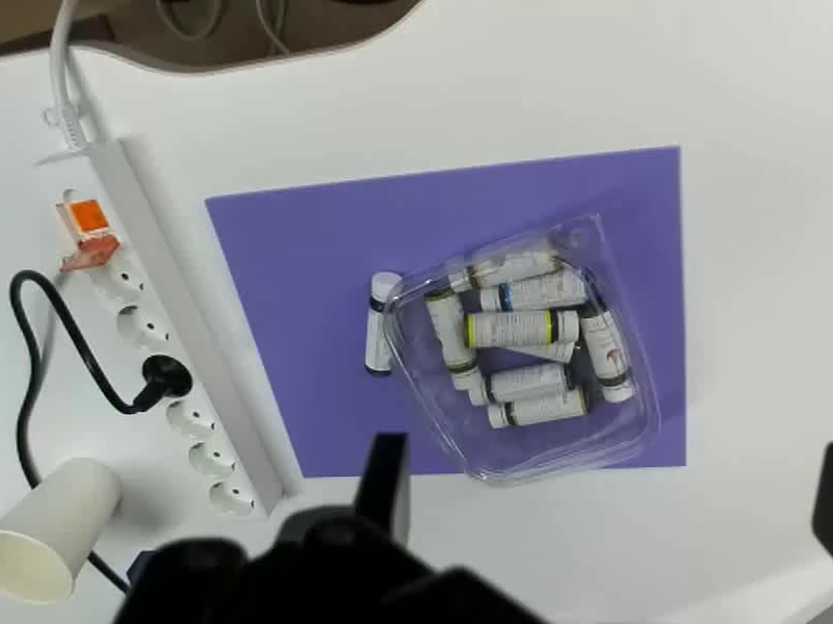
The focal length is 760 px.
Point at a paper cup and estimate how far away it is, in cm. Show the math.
Location: (56, 520)
Opposite edges: (25, 496), (83, 564)
Span in pixels = √((83 - 25)² + (564 - 496)²) = 89 px
True span ≈ 7.7 cm
Depth = focal length × true span / span in pixels = 760 × 7.7 / 89 = 65.8 cm
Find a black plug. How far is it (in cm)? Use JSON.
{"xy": [163, 377], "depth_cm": 59.3}
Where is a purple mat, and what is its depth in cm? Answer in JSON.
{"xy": [306, 260], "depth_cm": 56.3}
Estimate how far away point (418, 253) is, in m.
0.55
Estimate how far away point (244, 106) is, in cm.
50.5
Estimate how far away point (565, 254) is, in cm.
51.5
